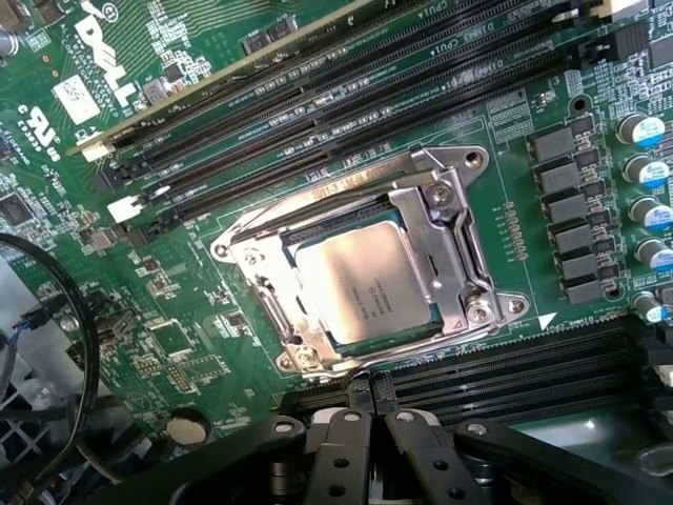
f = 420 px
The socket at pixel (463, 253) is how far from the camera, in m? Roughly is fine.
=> 0.14
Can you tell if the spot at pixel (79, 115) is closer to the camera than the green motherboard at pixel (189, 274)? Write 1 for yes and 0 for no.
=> 1
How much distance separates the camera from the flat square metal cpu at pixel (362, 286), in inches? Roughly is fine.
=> 6
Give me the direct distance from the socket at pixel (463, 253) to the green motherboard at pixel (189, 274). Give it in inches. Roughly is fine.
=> 4
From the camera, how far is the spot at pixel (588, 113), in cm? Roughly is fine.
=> 12
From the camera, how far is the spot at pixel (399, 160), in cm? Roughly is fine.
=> 13
